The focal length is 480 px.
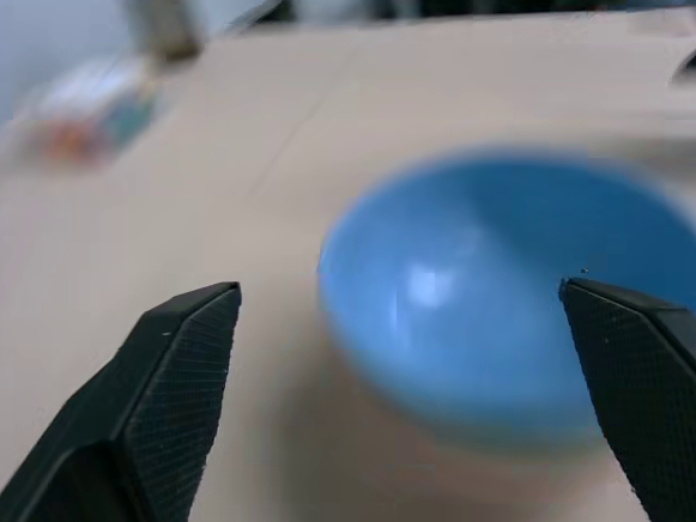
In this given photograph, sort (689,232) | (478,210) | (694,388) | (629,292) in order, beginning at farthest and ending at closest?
(478,210)
(689,232)
(629,292)
(694,388)

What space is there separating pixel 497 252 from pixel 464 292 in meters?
0.029

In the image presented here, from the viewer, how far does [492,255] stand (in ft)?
0.794

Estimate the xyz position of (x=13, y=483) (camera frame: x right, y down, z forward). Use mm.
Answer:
(-38, 25, 54)

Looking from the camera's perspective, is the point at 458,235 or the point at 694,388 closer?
the point at 694,388

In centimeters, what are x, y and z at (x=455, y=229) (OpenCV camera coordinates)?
(5.7, -1.7, 24.5)

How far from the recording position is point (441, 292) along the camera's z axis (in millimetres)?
237

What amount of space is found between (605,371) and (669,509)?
24mm

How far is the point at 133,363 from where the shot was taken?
6.7cm

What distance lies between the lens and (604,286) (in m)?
0.091

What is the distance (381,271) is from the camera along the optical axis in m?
0.229

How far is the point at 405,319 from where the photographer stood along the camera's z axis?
0.742 feet

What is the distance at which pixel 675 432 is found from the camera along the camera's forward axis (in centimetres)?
6.4

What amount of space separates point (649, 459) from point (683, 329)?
20 mm

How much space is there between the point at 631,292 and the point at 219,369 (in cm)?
7.7

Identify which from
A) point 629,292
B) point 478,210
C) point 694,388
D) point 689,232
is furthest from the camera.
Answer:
point 478,210

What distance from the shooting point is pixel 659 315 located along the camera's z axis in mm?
72

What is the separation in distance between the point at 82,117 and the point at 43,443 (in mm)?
552

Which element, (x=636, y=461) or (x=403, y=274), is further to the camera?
(x=403, y=274)

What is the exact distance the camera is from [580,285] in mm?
96

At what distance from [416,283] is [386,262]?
0.063 ft

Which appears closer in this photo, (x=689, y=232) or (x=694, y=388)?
(x=694, y=388)

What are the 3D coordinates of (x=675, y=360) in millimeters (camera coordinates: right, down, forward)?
(46, 14, 64)
